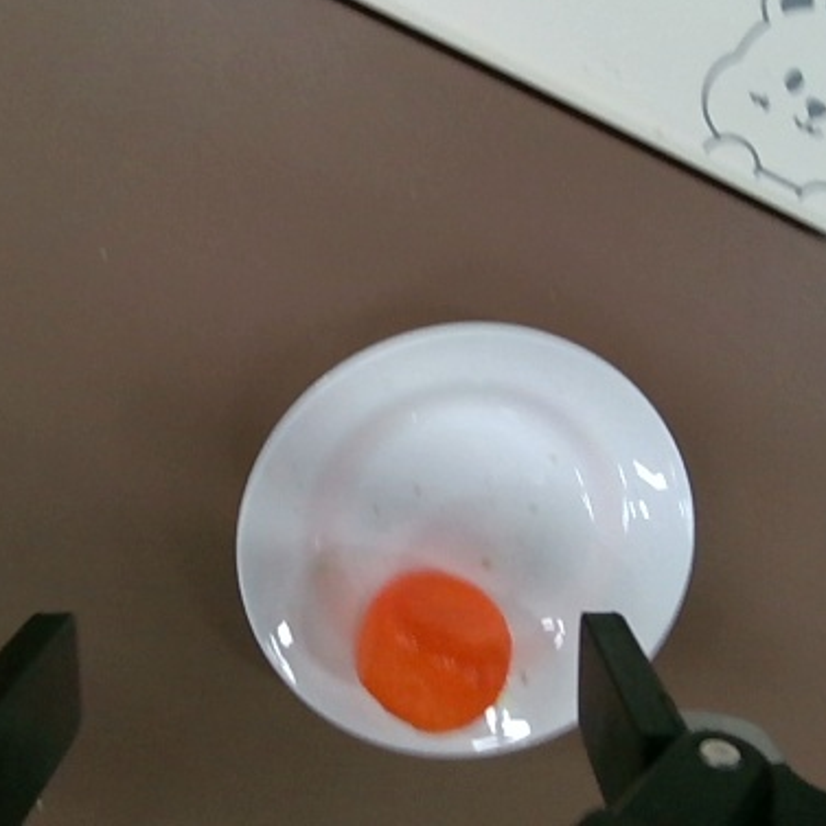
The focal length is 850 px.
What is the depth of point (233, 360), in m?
0.418
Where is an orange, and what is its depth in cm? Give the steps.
Position in the image: (432, 638)
Opposite edges: (368, 606), (498, 692)
Size in pixels = √((498 - 368)² + (692 - 606)²) = 156 px
Actual size ≈ 7.4 cm
Depth = focal length · actual size / size in pixels = 850 · 7.4 / 156 = 40.3 cm
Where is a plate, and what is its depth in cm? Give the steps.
Position in the image: (480, 452)
Opposite edges: (293, 689), (632, 384)
Size in pixels = √((632 - 293)² + (689 - 384)²) = 456 px
Actual size ≈ 22.2 cm
Depth = focal length · actual size / size in pixels = 850 · 22.2 / 456 = 41.4 cm
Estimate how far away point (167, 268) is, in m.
0.409
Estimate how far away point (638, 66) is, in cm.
40.2
